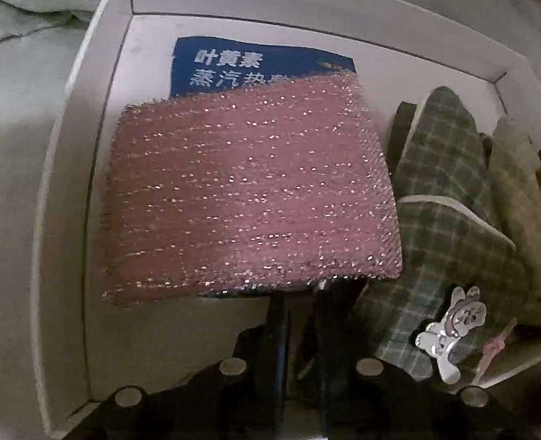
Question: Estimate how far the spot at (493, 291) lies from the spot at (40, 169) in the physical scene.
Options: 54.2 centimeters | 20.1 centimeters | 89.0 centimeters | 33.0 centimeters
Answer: 20.1 centimeters

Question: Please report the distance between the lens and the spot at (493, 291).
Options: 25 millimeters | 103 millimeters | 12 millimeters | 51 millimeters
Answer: 103 millimeters

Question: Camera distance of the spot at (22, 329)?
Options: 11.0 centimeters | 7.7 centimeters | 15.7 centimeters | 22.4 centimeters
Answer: 11.0 centimeters

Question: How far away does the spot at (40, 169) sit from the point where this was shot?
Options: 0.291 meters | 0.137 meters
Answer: 0.137 meters

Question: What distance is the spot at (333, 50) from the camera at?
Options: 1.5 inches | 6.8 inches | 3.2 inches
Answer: 6.8 inches

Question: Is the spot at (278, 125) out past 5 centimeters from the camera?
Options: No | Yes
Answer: Yes

